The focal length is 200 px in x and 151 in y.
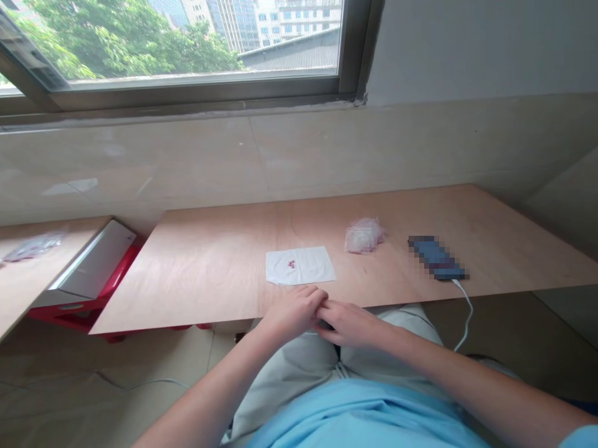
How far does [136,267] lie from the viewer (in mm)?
576

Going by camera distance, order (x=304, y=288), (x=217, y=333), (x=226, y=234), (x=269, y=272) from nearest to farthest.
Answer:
(x=304, y=288), (x=269, y=272), (x=226, y=234), (x=217, y=333)

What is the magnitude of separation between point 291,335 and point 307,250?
29.2 centimetres

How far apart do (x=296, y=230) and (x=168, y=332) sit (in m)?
0.962

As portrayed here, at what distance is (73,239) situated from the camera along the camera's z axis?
0.771 m

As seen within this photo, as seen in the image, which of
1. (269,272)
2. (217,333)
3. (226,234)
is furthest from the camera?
(217,333)

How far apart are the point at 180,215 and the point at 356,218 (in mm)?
624

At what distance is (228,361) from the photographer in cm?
29.7

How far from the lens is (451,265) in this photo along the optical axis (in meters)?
0.498

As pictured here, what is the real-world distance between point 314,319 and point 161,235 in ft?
1.945

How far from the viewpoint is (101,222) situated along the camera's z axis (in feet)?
2.508

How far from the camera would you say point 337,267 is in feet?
1.740

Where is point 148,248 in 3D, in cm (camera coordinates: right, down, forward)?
(-46.3, 10.0, 63.3)

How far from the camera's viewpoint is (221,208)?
76.3 centimetres

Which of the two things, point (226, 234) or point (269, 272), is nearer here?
point (269, 272)

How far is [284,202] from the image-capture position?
0.768 metres

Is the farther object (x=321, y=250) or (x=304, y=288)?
(x=321, y=250)

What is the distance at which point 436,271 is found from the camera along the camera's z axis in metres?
0.487

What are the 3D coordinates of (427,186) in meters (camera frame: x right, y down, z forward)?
(0.475, -0.186, 0.747)

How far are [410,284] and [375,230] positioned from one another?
0.666ft

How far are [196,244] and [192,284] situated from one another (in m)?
0.167

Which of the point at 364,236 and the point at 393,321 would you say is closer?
the point at 393,321

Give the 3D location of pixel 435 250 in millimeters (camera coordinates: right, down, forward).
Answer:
(369, 95, 541)
